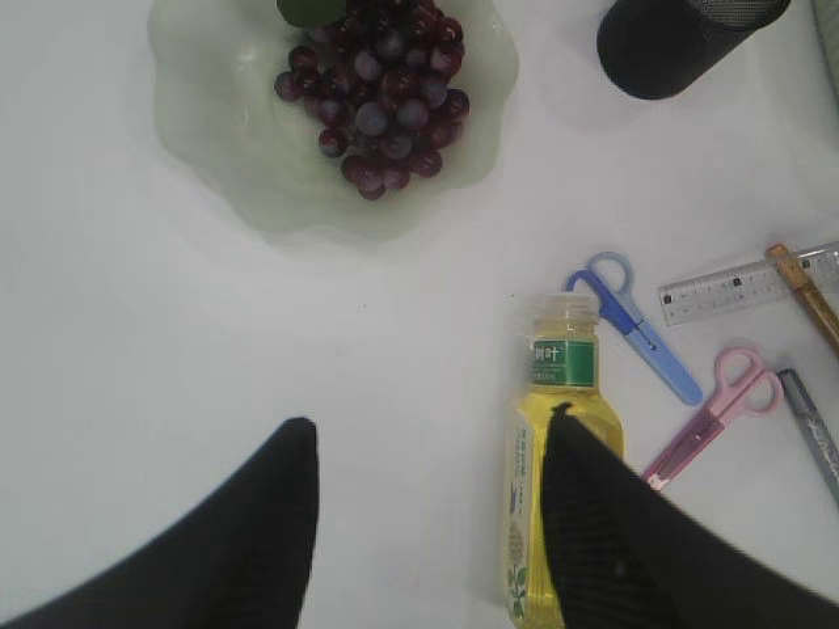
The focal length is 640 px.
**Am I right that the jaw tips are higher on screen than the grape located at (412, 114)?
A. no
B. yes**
A.

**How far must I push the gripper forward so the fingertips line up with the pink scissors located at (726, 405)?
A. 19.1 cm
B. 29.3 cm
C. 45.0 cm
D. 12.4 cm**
B.

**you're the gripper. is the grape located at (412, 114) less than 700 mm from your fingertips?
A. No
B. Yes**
B.

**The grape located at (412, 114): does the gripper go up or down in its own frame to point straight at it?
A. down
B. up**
B.

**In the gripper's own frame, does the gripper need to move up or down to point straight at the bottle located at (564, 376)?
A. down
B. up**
A.

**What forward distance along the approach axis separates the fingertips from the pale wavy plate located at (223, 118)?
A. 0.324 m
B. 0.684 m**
A.

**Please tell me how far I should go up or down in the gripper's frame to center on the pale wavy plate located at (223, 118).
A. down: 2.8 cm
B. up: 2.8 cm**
B.

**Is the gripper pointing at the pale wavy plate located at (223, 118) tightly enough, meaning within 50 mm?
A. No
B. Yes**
A.

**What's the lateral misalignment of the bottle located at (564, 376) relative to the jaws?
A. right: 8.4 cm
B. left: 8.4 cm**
A.

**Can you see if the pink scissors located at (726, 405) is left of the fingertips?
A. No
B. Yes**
A.

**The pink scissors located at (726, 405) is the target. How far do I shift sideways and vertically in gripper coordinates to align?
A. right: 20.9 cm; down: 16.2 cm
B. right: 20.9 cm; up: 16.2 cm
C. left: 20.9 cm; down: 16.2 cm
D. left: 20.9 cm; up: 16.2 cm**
A.

